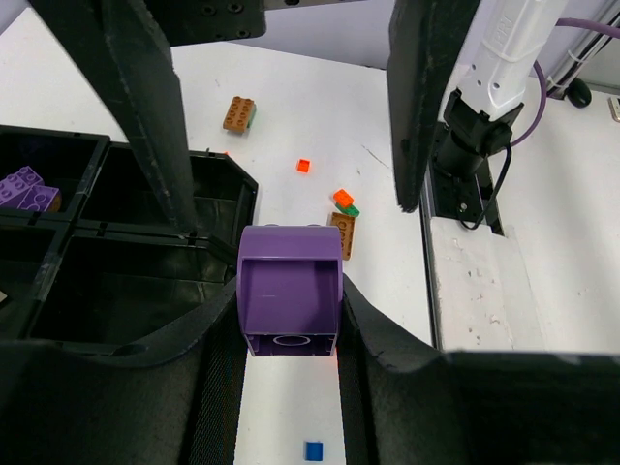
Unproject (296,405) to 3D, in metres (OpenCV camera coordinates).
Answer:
(-0.012, 0.175, 0.387)

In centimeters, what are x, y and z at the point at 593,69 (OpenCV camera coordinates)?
(58.4, -34.0, 76.9)

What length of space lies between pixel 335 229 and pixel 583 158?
741 millimetres

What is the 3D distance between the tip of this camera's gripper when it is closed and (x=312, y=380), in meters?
0.288

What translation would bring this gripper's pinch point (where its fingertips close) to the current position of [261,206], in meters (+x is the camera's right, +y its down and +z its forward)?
(-0.058, -0.055, 0.361)

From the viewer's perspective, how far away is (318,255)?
11.7 centimetres

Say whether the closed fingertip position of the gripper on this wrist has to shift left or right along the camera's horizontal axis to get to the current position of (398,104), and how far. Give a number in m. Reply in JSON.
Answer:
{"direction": "right", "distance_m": 0.037}

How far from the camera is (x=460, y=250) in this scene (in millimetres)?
516

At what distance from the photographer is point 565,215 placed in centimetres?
59.6

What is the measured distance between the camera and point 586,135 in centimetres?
70.8

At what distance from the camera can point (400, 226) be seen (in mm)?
527

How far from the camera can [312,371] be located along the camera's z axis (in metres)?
0.407

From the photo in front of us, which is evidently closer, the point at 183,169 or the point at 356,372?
the point at 356,372

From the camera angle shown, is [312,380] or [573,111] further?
[573,111]

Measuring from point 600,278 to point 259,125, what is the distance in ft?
1.813

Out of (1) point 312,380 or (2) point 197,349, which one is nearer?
(2) point 197,349

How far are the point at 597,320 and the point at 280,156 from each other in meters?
0.493

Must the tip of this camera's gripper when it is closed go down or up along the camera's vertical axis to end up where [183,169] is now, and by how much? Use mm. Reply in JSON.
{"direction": "up", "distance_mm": 41}

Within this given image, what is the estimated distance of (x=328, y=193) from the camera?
1.770 ft

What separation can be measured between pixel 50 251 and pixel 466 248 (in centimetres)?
48.6

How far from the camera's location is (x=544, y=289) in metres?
0.520

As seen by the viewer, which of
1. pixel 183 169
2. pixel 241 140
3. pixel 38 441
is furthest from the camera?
pixel 241 140

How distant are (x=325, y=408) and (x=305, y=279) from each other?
1.039 ft

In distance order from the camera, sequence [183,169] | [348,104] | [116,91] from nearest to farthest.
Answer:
[116,91], [183,169], [348,104]

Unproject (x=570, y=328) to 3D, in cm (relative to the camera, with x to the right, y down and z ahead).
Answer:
(34.4, 12.4, 49.3)

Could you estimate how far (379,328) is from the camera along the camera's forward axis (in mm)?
91

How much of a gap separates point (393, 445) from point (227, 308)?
0.061 m
